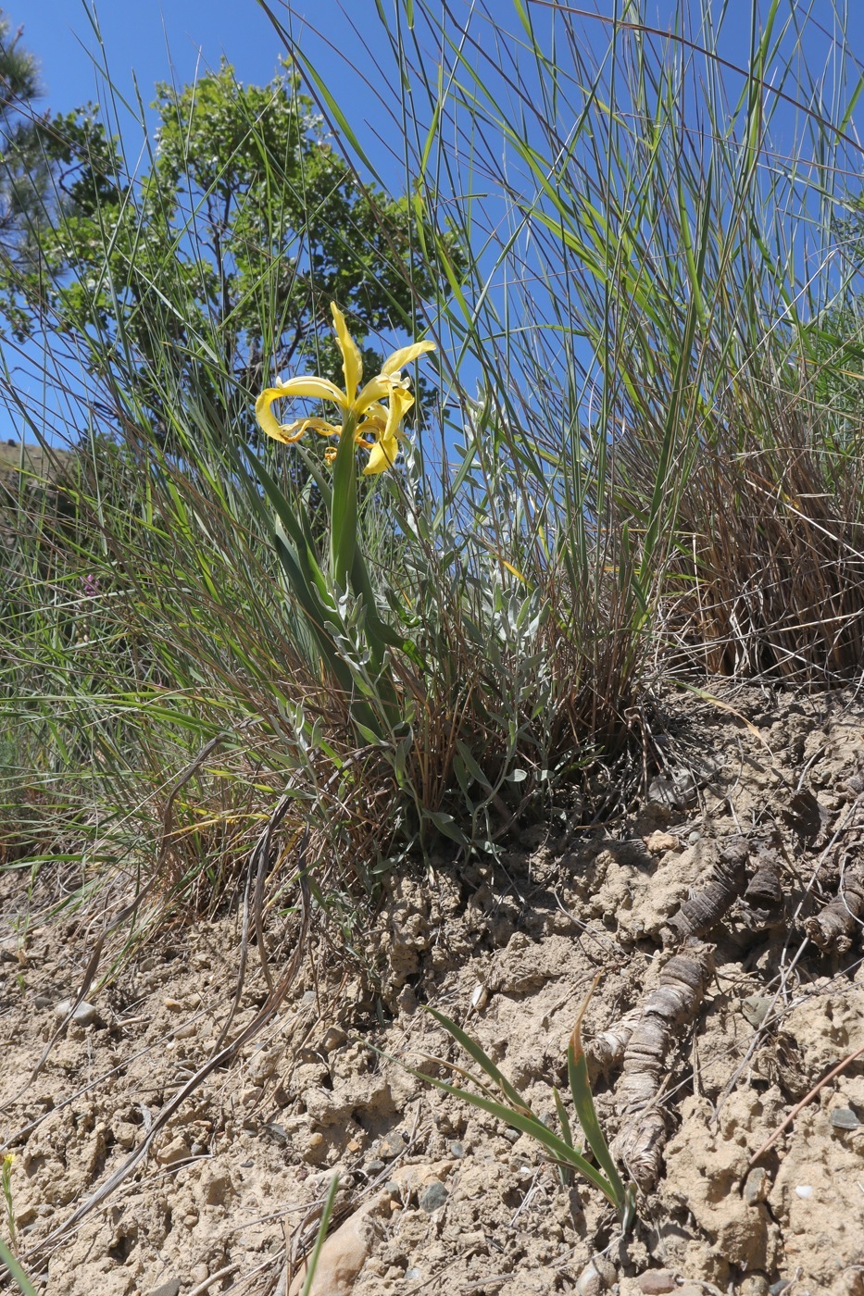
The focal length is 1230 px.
The yellow iris flower width? Roughly is fine.
Answer: ~3 inches
Camera-to-exposed root seen at (x=654, y=1060) range? Roughly is fine.
Answer: ~18 inches
In three-dimensional space, how far apart are the yellow iris flower seen at (x=350, y=402) and the exposed root seen at (x=654, y=1060)? Roughly is fine.
Answer: ~12 inches
